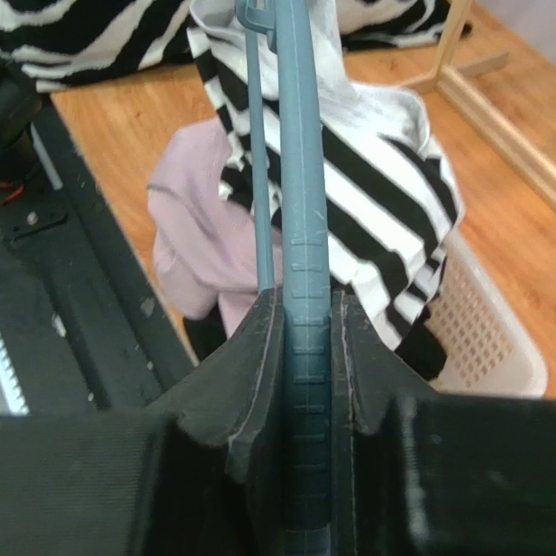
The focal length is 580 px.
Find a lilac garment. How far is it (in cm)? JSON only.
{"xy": [203, 242], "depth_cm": 43.9}
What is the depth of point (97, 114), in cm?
76.4
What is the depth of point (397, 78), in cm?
86.2
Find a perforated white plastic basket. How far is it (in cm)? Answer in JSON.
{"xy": [496, 364], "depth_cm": 53.5}
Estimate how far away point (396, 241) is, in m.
0.389
